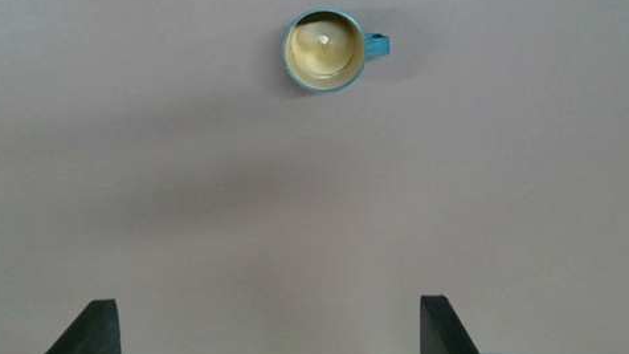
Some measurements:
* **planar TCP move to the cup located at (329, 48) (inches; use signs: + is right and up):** +1.7, +3.6
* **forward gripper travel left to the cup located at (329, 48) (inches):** 16.9
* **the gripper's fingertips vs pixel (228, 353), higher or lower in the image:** higher
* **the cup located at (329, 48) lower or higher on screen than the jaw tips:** higher
